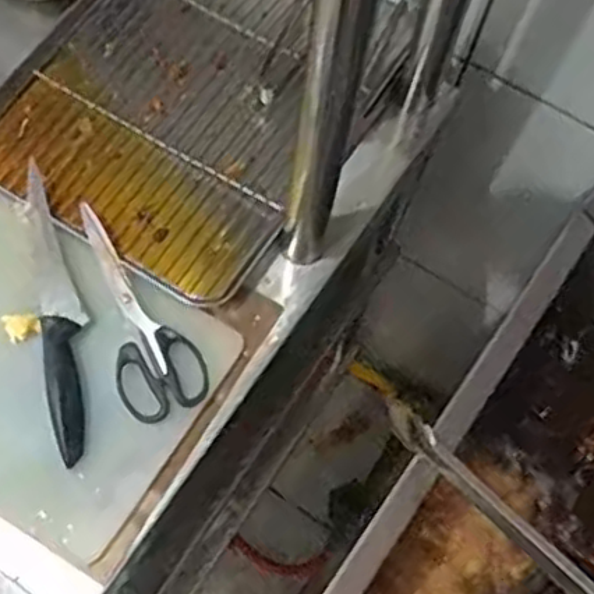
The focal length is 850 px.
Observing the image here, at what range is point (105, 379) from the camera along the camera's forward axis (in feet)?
2.25

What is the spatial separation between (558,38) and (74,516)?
2.036 ft

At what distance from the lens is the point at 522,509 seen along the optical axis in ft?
2.62

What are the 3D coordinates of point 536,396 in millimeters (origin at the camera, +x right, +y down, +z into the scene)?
(225, 96, 826)

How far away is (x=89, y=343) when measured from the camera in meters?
0.69

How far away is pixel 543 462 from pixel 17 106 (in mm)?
598

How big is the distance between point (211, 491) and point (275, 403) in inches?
5.17

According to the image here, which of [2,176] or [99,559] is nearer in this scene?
[99,559]

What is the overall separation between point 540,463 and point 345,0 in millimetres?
503

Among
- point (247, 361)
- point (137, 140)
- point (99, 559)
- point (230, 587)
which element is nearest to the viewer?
point (99, 559)

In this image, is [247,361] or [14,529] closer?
[14,529]

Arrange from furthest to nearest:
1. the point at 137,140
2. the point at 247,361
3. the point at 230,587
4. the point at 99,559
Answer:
1. the point at 230,587
2. the point at 137,140
3. the point at 247,361
4. the point at 99,559

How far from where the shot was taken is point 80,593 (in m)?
0.64

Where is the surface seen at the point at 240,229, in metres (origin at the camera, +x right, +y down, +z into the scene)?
(-0.051, -0.060, 0.764)

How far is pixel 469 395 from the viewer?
0.69 m

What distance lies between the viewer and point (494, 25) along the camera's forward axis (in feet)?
2.78

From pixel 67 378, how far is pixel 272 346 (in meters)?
0.18

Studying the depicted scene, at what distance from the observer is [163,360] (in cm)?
69.5

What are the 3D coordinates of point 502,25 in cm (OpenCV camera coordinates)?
(19.2, -25.5, 84.7)

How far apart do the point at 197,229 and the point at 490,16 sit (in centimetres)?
34.5

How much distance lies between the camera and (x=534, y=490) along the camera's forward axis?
31.74 inches

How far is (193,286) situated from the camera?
741 millimetres

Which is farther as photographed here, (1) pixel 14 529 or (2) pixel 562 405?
(2) pixel 562 405
